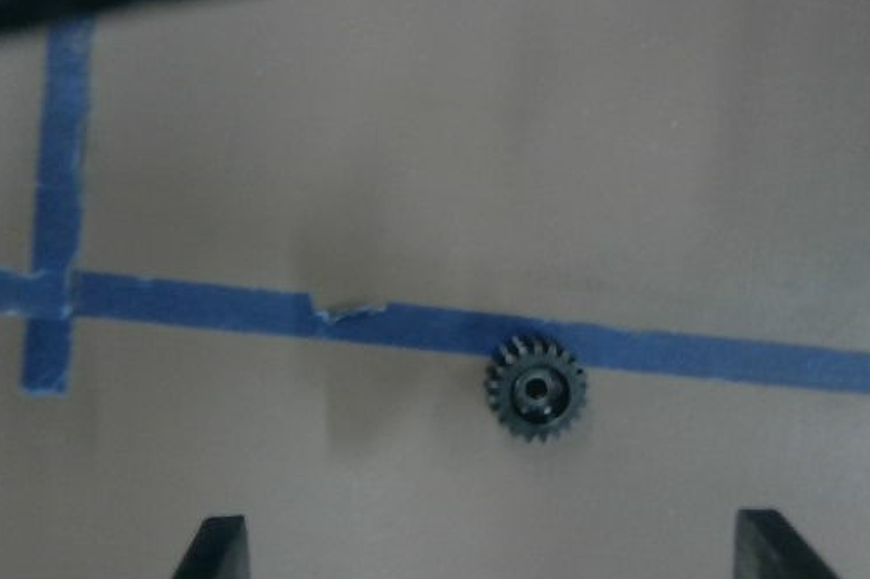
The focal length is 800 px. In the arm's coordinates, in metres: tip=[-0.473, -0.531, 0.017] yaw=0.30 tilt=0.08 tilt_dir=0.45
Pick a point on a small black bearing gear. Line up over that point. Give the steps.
Small black bearing gear: at (536, 378)
Going straight down, the gripper lands at: (471, 482)
Gap right in the image ≈ 0.014 m
Gap up in the image ≈ 0.025 m
Image right, in the arm's axes = (cos(yaw), sin(yaw)) = (cos(0.30), sin(0.30)) = (0.955, 0.296)
Image up, in the arm's axes = (-sin(yaw), cos(yaw)) = (-0.296, 0.955)
Move = gap right × image right + gap up × image up = 0.014 × (0.955, 0.296) + 0.025 × (-0.296, 0.955) = (0.006, 0.028) m
Target = tip + move = (-0.473, -0.531) + (0.006, 0.028) = (-0.467, -0.503) m
Distance to move = √(0.006² + 0.028²) = 0.029 m
Lined up already (within 0.02 m)? 0.029 ≥ 0.02, so no
